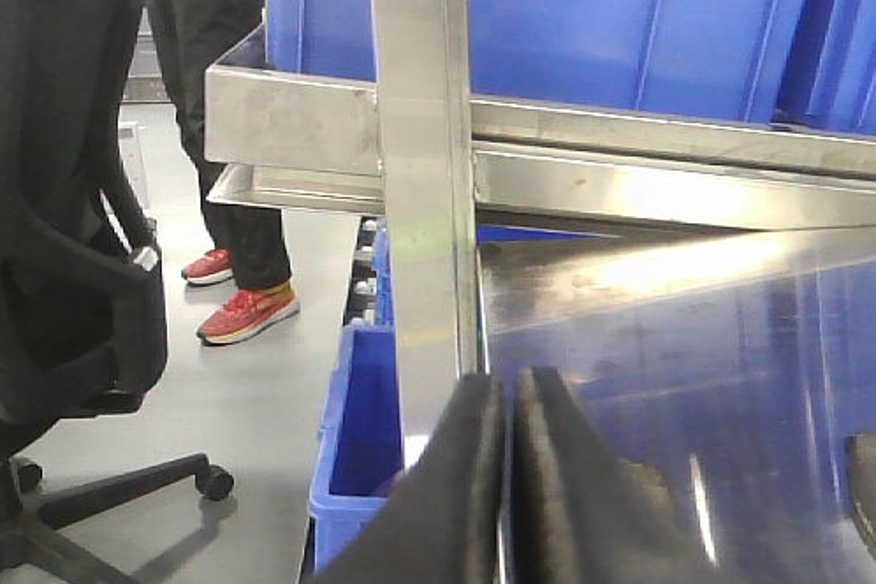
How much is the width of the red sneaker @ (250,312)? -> 0.3 ft
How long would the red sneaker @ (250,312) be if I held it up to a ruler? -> 0.8 ft
